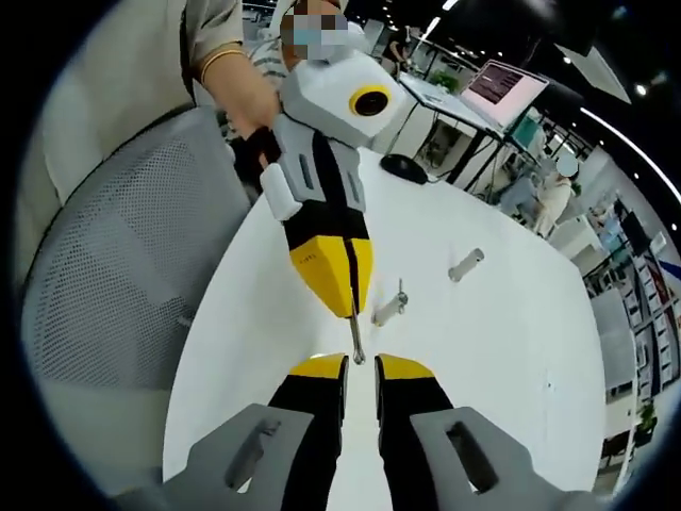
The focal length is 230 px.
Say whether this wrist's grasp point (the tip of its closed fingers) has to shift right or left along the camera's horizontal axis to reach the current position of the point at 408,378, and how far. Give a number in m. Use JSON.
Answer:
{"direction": "right", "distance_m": 0.018}

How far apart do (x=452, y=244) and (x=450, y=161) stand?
2.126 m

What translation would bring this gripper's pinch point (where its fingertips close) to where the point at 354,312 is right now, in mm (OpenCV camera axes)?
(-3, -30, 3)

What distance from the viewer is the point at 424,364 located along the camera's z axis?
0.239m

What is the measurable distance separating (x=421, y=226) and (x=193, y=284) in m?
0.372

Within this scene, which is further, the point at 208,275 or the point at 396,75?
the point at 396,75

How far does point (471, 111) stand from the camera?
53.2cm

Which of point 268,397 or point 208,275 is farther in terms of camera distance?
point 208,275

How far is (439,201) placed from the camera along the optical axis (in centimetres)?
45.1

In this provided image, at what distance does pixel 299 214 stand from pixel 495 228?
527 mm

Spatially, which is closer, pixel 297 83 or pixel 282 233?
pixel 297 83

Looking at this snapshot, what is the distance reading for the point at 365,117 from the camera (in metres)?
0.134

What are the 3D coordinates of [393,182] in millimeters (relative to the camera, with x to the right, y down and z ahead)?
(80, -153, 434)

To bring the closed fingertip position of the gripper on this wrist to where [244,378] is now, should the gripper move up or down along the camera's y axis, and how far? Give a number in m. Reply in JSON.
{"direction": "down", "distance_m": 0.055}

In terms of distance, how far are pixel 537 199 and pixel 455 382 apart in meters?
2.066

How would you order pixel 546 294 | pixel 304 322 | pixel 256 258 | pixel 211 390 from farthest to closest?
pixel 546 294 → pixel 256 258 → pixel 304 322 → pixel 211 390

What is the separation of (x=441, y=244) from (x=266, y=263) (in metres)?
0.282

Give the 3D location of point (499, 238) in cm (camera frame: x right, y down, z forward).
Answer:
(34.9, -4.6, 45.8)

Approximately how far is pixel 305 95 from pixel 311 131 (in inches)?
1.17

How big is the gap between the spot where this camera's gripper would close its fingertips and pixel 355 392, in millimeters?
108

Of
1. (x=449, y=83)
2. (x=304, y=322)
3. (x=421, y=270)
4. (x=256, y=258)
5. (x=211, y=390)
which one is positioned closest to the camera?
(x=211, y=390)

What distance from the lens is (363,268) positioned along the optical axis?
14.0 centimetres

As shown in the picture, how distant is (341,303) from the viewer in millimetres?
123

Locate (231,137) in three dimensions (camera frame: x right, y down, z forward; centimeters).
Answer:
(-44.4, -43.7, 64.6)

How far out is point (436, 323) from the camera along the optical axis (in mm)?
278

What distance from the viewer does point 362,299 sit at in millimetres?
135

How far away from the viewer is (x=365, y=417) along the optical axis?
0.617ft
